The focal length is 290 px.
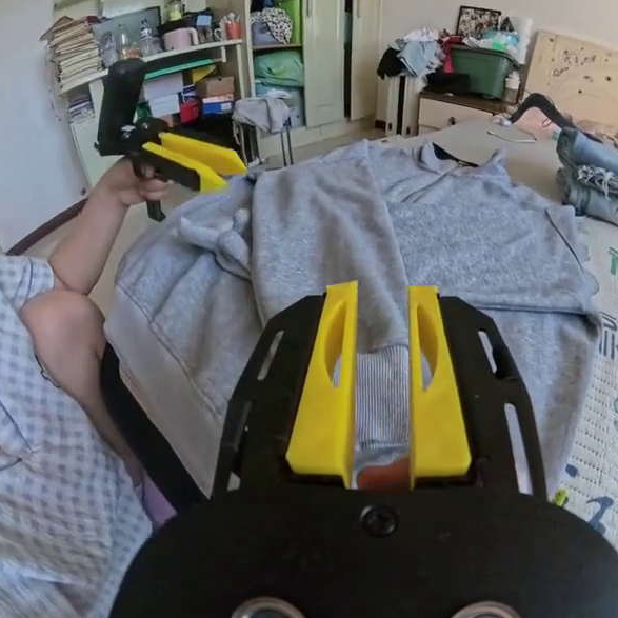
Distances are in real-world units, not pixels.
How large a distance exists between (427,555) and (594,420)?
28.7 centimetres

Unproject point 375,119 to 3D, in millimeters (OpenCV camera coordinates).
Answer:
(582, -1890, 2532)

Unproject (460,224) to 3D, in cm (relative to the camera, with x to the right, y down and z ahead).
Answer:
(22.2, -12.6, 38.7)

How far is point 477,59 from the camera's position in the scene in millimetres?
1275

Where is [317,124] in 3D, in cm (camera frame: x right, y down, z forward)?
(0.7, -157.9, 227.6)

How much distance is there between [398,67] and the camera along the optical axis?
1549 mm

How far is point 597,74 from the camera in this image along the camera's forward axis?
0.859m

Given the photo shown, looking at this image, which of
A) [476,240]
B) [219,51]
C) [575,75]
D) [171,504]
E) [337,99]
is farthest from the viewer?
[337,99]

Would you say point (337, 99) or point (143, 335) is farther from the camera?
point (337, 99)

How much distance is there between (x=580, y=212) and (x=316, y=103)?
2.369 m

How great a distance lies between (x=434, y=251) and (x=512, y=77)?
80.89 inches

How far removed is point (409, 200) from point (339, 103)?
2416 millimetres

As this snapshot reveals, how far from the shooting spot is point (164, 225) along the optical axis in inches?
17.96

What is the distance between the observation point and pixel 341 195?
18.08 inches

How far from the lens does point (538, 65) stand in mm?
1139

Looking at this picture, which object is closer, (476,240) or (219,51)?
(476,240)

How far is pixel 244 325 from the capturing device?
0.293 metres

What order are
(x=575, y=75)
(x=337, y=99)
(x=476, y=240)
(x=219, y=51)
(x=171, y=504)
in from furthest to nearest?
(x=337, y=99)
(x=219, y=51)
(x=575, y=75)
(x=476, y=240)
(x=171, y=504)

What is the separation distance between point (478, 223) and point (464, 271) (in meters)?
0.129

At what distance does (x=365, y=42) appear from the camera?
1.912 metres

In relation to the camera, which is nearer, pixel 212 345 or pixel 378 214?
pixel 212 345

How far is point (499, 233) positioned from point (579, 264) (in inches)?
5.09

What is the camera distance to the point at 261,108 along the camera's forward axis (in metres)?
1.395
